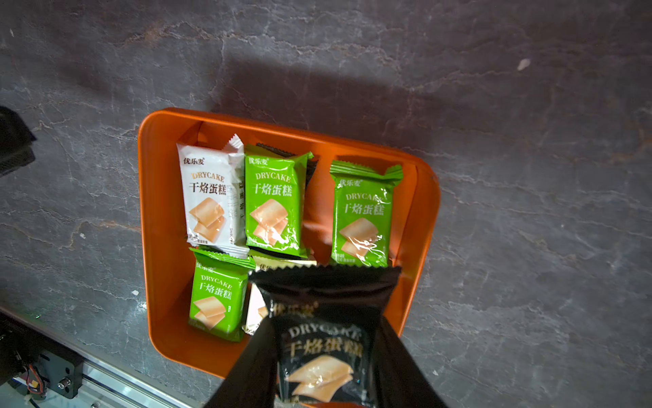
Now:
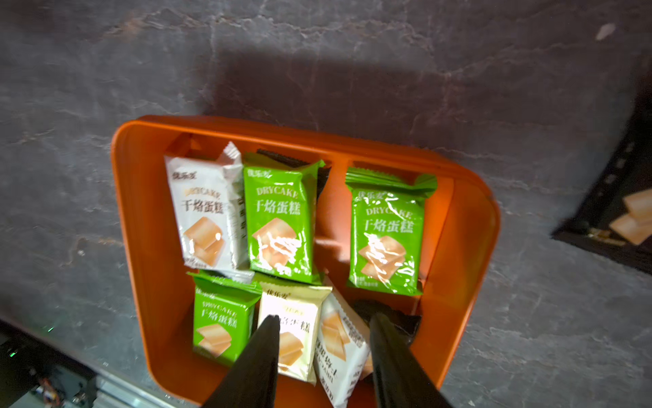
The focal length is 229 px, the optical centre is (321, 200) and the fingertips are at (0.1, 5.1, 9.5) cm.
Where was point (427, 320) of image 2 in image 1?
[394, 290]
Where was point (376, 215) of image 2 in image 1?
[354, 200]
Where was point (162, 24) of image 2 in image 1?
[180, 35]
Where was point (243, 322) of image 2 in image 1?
[237, 295]
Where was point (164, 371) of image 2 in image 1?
[162, 340]
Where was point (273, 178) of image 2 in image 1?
[270, 165]
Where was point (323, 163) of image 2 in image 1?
[311, 154]
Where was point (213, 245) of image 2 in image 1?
[215, 223]
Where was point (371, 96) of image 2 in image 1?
[352, 103]
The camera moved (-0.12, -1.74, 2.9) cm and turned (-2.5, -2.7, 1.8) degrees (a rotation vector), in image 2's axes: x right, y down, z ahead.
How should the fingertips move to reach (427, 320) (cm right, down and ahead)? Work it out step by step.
Same point in image 1: (394, 290)
Lens distortion: small
With the camera's turn undone = (394, 290) rotated by (2.5, 2.7, -1.8) degrees = (407, 278)
Shift in y = 278 - 320 = -42 px
Pixels from centre = 278 - 200 = 78 px
Depth = (focal length * move down - pixels from centre * move ahead) / shift = (229 * (-1.74) - 78 * 2.9) / (-42) = (-398.46 - 226.2) / (-42) = -624.66 / (-42) = 14.9 cm
Right of the camera ~ 6.9 cm
Down from the camera ~ 7.3 cm
Offset = (right, down, depth) - fingertips = (6.9, 7.3, 14.9) - (0.1, 5.1, 9.5) = (6.8, 2.2, 5.4) cm
Between the fingers? no
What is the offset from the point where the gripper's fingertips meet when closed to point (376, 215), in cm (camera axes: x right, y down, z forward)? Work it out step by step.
Same point in image 1: (354, 200)
Lens distortion: small
With the camera's turn undone = (354, 200) rotated by (2.5, 2.7, -1.8) degrees = (365, 189)
Shift in y = 189 - 215 = -26 px
Pixels from centre = 189 - 200 = -11 px
Depth = (focal length * move down - pixels from centre * move ahead) / shift = (229 * (-1.74) - (-11) * 2.9) / (-26) = (-398.46 - (-31.9)) / (-26) = -366.56 / (-26) = 14.1 cm
Right of the camera = (x - centre x) * depth / focal length = (376 - 321) * 14.1 / 229 = 3.4 cm
Down from the camera = (y - centre y) * depth / focal length = (215 - 200) * 14.1 / 229 = 0.9 cm
Offset = (right, down, depth) - fingertips = (3.4, 0.9, 14.1) - (0.1, 5.1, 9.5) = (3.3, -4.2, 4.6) cm
Between the fingers? no
